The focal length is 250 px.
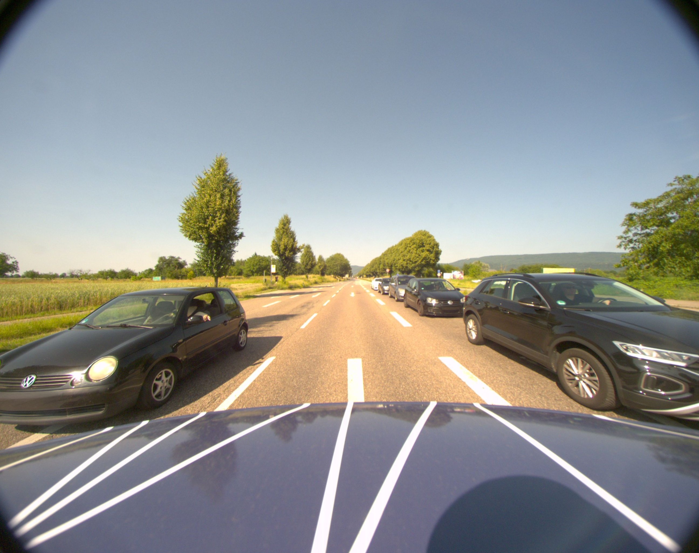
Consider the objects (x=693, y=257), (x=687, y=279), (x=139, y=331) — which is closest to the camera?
(x=139, y=331)

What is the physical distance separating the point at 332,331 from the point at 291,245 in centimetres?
3111

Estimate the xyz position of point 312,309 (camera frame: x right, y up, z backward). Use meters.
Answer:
(-2.03, -1.58, -13.13)

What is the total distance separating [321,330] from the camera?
7.86 metres

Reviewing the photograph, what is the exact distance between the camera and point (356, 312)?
1130 centimetres

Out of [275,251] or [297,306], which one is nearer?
[297,306]

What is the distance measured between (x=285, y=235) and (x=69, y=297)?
2533cm

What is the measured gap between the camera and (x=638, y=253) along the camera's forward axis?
75.7 ft

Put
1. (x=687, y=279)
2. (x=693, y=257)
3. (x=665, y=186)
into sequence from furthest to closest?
(x=665, y=186) > (x=687, y=279) > (x=693, y=257)

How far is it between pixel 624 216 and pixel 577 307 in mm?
31663

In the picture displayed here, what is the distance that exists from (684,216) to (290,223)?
40991 millimetres

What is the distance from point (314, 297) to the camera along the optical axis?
67.7 ft

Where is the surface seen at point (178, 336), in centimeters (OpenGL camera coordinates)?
(-242, -80, -345)

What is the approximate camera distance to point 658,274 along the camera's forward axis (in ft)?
69.3

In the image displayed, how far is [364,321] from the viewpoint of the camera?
9.15m

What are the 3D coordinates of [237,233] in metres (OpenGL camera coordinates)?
(-8.76, 3.52, -18.96)

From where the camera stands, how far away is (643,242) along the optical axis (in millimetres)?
22567

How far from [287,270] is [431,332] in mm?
33970

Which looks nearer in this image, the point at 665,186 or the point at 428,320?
the point at 428,320

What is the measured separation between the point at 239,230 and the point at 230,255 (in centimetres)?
210

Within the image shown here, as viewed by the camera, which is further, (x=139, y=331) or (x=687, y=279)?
(x=687, y=279)

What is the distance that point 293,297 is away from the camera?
20.7 m

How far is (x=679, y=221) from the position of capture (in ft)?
64.9
